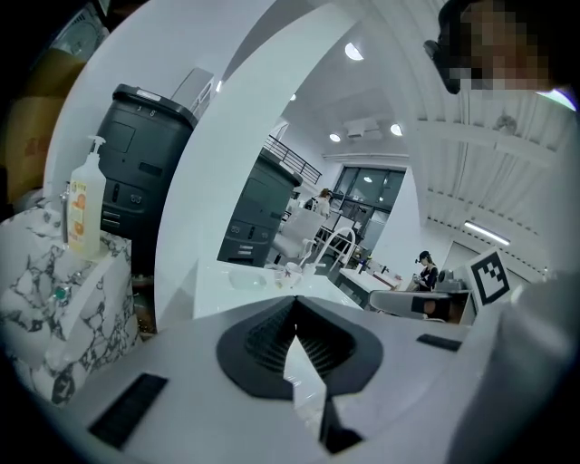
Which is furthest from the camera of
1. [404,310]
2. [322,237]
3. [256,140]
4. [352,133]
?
[352,133]

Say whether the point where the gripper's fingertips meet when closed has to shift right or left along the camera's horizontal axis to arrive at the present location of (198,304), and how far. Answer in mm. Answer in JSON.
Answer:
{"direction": "left", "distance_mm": 229}

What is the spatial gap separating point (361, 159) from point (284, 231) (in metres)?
5.974

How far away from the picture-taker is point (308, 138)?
19.079ft

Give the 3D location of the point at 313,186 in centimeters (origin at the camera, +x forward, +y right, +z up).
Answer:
(691.1, 109.1, 231.8)

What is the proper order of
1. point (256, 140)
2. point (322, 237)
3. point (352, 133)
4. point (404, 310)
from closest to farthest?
point (404, 310) → point (256, 140) → point (322, 237) → point (352, 133)

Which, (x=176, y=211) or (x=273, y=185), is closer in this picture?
(x=176, y=211)

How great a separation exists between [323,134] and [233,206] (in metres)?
7.042

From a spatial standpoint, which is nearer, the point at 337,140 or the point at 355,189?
the point at 337,140

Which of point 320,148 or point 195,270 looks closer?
point 195,270

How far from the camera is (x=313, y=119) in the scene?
4774 mm

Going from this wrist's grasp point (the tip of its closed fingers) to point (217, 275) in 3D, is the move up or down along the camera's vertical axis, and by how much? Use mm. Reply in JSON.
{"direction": "down", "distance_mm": 99}

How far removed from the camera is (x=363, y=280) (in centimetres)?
129.5

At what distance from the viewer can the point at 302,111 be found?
4542 mm

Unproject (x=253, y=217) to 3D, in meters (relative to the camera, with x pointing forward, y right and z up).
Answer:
(0.821, -0.240, 0.077)

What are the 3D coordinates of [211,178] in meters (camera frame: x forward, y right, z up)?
(0.363, -0.243, 0.158)

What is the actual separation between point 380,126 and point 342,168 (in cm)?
300.6

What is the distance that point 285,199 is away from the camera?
961mm

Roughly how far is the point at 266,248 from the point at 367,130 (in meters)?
5.752

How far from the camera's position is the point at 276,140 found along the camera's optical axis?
5.305 metres

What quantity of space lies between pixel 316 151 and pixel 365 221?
4196mm

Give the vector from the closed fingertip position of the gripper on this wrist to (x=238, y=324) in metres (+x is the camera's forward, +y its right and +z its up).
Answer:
(-0.050, -0.036, 0.004)

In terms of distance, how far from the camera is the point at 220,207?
410 mm

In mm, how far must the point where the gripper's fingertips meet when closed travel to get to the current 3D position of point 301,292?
536

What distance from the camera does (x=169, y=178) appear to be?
52.4 centimetres

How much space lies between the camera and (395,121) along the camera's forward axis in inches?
118.04

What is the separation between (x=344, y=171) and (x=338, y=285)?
6.921 meters
